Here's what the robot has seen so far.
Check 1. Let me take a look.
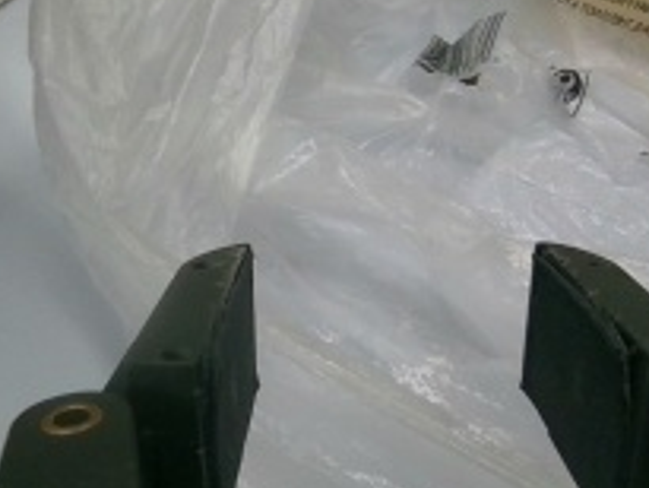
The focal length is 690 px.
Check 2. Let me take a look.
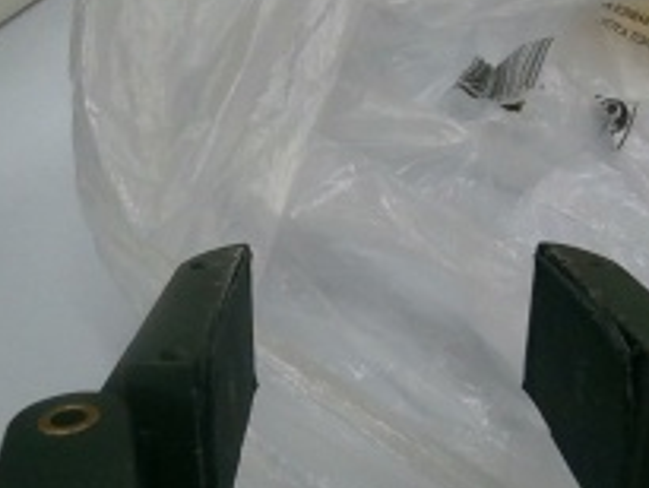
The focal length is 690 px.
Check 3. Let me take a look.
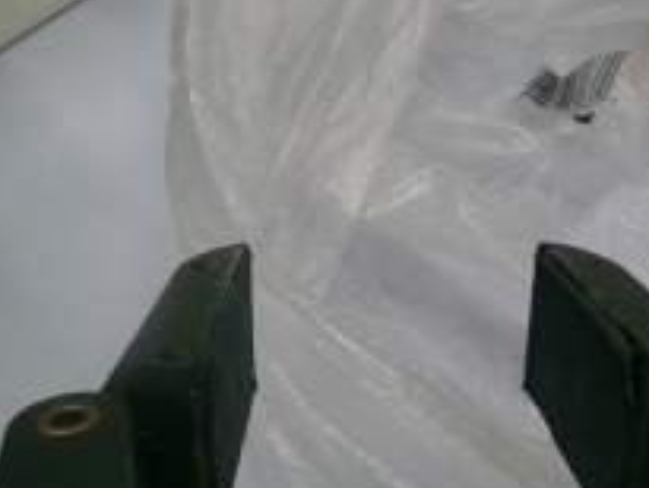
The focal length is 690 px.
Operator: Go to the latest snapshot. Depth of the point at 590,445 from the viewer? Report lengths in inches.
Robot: 3.2 inches
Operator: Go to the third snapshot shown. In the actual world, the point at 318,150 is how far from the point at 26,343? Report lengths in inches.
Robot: 4.2 inches
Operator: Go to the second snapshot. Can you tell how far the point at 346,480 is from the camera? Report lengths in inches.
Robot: 6.4 inches
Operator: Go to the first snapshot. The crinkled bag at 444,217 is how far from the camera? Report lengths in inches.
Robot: 7.9 inches
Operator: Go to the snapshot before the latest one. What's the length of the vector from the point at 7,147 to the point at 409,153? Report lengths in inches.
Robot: 5.9 inches
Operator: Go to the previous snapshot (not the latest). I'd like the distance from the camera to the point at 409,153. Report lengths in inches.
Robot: 8.6 inches
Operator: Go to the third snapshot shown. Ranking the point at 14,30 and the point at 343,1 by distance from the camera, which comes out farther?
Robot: the point at 14,30
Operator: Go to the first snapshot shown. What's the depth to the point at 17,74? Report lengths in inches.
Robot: 11.3 inches
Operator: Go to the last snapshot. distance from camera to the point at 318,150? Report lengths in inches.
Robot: 7.1 inches
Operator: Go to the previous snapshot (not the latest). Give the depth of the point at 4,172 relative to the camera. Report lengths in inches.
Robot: 10.0 inches
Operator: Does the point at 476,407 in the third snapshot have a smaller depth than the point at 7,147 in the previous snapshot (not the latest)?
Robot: yes
